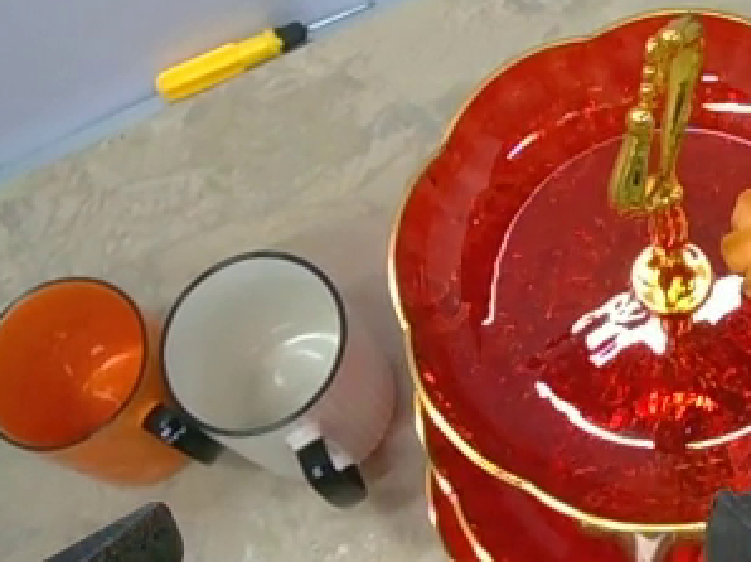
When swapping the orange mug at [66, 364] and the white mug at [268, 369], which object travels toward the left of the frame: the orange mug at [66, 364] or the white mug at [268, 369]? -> the white mug
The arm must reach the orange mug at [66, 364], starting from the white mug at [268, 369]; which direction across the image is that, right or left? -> left
